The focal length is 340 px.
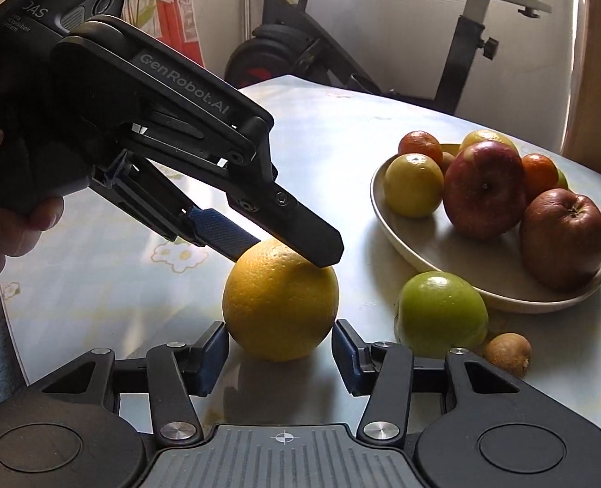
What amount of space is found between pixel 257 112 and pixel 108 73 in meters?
0.049

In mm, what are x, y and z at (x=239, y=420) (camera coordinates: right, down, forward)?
(-28, 84, 148)

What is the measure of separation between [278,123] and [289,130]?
0.110 feet

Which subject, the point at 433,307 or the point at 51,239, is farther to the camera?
the point at 51,239

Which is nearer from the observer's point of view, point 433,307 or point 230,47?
point 433,307

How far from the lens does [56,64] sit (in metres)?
0.080

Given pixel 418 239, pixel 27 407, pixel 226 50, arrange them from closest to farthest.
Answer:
1. pixel 27 407
2. pixel 418 239
3. pixel 226 50

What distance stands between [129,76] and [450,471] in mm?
122

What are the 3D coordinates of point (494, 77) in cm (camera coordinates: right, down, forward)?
(60.3, -51.1, 85.1)

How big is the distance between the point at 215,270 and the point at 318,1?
4.061 feet

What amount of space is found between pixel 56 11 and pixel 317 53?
3.005 ft

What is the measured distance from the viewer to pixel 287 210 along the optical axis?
0.134 metres

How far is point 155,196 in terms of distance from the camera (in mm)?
172

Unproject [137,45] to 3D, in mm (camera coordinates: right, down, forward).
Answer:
(-50, -63, 87)

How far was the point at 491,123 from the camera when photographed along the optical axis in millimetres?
937

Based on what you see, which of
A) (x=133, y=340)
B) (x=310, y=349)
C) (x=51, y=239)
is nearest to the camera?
(x=310, y=349)

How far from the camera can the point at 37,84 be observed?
0.281ft

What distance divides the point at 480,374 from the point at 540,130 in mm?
1107

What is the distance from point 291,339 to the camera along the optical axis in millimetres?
130

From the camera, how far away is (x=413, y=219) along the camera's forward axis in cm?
25.5

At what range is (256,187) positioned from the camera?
0.122m

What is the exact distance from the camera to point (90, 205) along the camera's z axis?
0.310 metres
